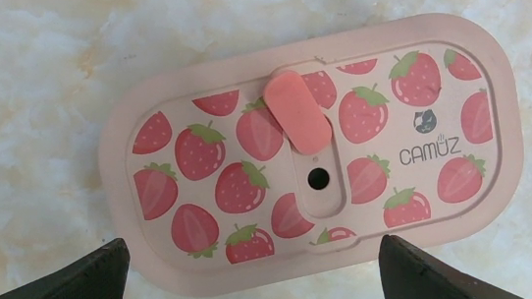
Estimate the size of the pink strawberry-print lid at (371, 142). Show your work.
Real size ≈ 18.6 cm
Endpoints: (109, 201), (517, 110)
Size in pixels = √((517 − 109)² + (201 − 110)²) = 418 px
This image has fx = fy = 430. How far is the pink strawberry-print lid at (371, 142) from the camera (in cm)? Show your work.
Depth = focal length × real size / size in pixels = 430 × 18.6 / 418 = 19.1 cm
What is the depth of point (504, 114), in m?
0.187
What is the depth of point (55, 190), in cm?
23.6
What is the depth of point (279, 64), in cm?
18.1
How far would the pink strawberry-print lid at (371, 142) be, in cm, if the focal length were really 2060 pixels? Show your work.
Depth = focal length × real size / size in pixels = 2060 × 18.6 / 418 = 91.7 cm
